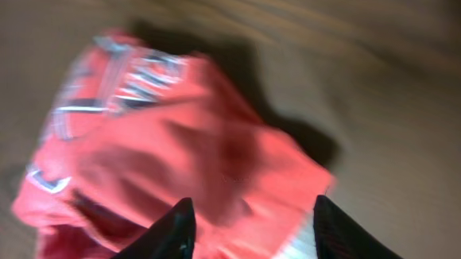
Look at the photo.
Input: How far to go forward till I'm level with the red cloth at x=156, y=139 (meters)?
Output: 0.084 m
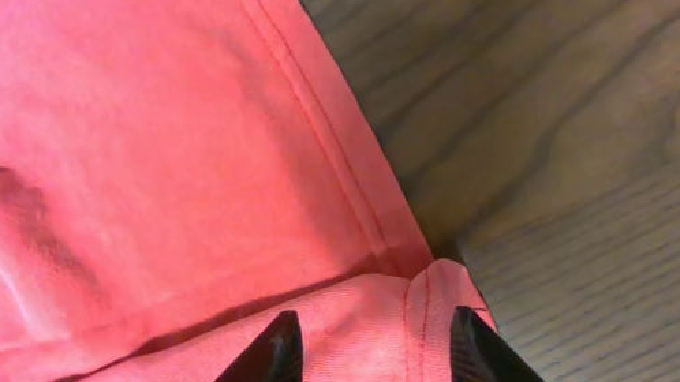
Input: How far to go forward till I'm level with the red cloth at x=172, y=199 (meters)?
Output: 0.070 m
